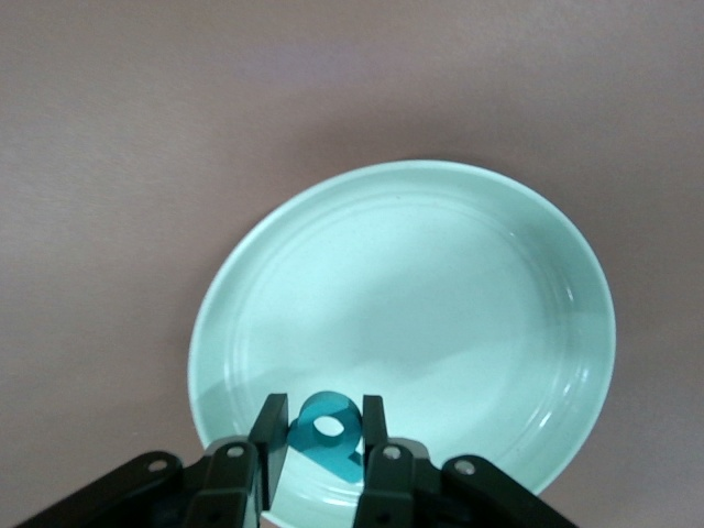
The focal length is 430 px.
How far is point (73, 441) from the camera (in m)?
0.21
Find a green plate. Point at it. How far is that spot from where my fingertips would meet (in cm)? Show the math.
Where the fingertips would meet: at (326, 420), depth ≈ 16.4 cm
Green plate: at (431, 286), depth ≈ 20.5 cm
Forward = object depth − fingertip depth = 20.5 − 16.4 = 4.1 cm
Right of the fingertips ≈ 4.8 cm
Down from the fingertips ≈ -5.0 cm
Distance = √(forward² + right² + down²) = √(4.1² + 4.8² + (-5.0)²) = 8.1 cm
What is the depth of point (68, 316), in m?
0.20
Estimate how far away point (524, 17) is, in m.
0.18
